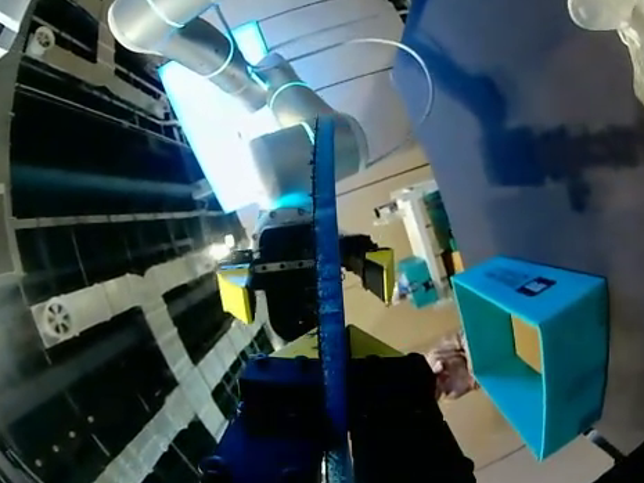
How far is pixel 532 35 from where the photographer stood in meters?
0.235

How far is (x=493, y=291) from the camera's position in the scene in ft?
1.454

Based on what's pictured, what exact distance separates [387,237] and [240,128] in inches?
54.33

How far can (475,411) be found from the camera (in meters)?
1.697

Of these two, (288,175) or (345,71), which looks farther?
(345,71)

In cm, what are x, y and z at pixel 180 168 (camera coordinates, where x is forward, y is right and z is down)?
(537.0, -291.2, -143.3)

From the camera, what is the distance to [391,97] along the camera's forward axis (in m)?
1.969

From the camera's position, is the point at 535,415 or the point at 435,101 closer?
the point at 535,415

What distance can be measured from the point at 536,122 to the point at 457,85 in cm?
24.5

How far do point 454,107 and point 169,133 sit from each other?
6210 millimetres

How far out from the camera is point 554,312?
27.9 cm

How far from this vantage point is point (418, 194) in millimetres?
1737

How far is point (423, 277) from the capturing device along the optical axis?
1.778m

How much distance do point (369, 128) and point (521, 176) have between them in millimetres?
1774

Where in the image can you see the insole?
(323, 292)

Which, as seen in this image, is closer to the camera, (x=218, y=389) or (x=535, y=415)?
(x=535, y=415)

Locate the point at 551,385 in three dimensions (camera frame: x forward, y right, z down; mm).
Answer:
(273, 307, 210)

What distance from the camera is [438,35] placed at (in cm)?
47.0
